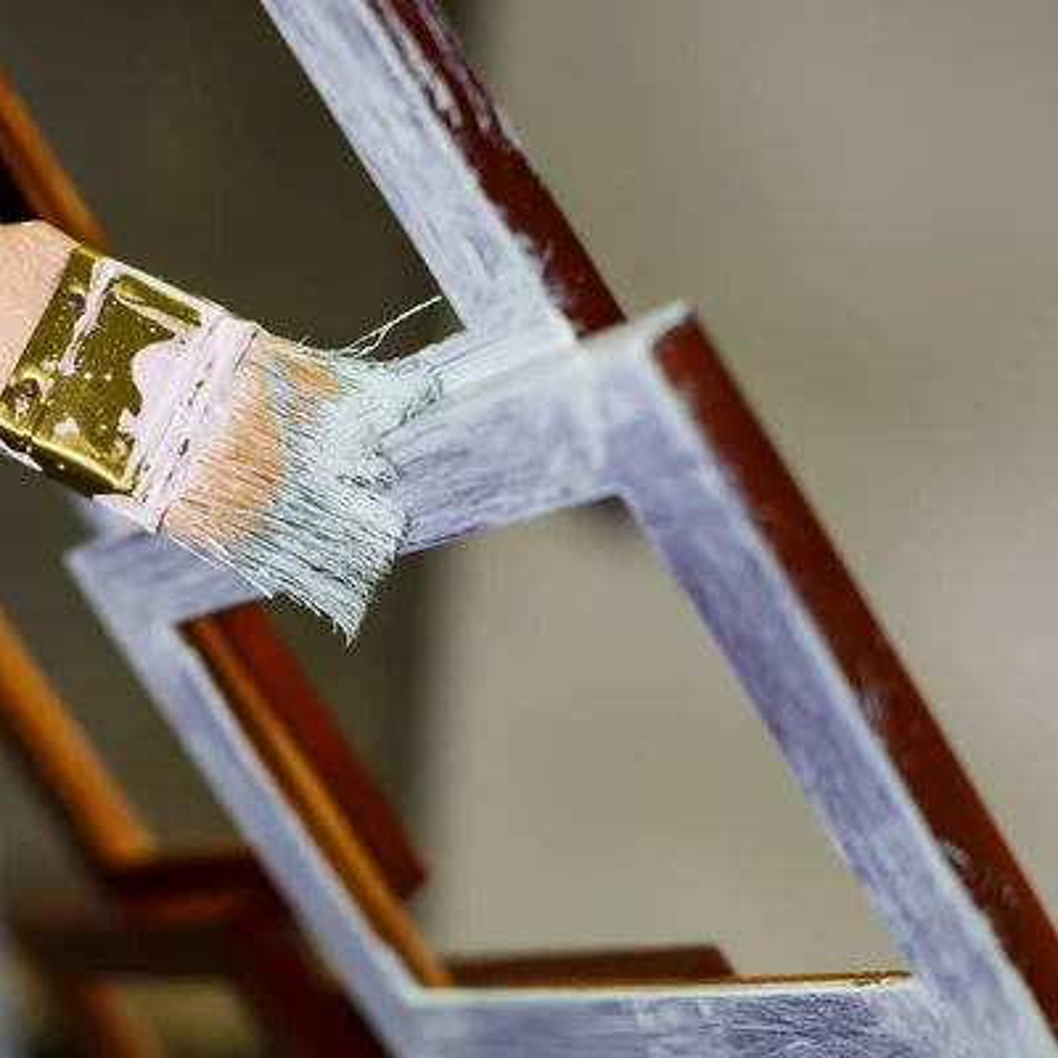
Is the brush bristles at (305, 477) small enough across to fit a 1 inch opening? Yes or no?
No.
